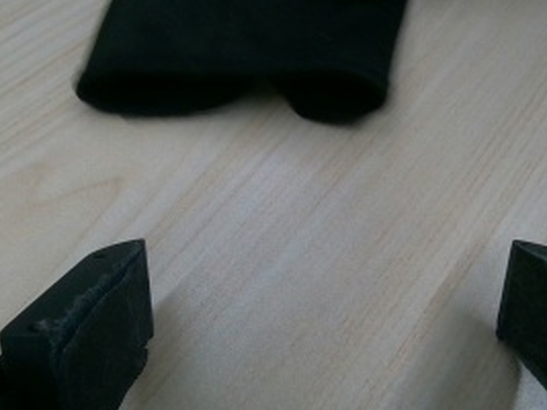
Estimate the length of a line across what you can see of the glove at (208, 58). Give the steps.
Physical size: about 9.8 cm
Edge pixels: (89, 58), (392, 58)
Size in the image = 392 - 89 = 303 px
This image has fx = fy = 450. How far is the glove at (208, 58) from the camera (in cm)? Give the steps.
Distance = focal length * physical size / size in the image = 450 * 9.8 / 303 = 14.6 cm
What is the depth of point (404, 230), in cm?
11.8
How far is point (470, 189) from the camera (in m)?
0.12
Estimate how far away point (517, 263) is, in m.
0.09
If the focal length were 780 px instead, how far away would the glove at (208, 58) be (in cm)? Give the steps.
Distance = focal length * physical size / size in the image = 780 * 9.8 / 303 = 25.2 cm
